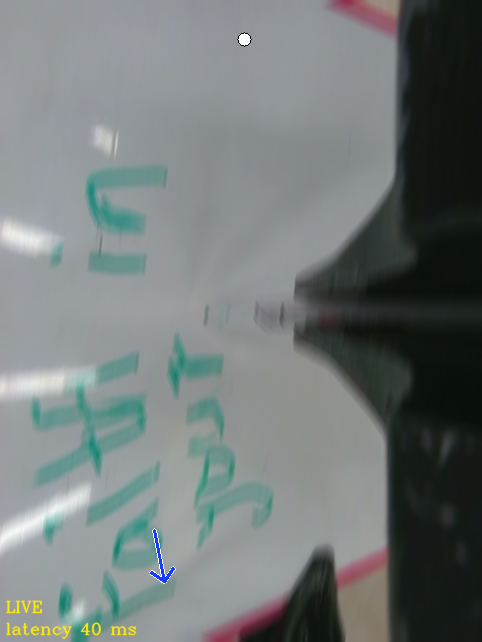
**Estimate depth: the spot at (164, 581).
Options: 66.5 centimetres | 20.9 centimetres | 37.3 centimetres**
20.9 centimetres

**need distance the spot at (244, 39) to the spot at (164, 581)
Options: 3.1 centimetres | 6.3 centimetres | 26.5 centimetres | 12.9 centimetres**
26.5 centimetres

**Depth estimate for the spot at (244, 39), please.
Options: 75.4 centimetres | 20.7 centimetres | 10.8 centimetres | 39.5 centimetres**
20.7 centimetres

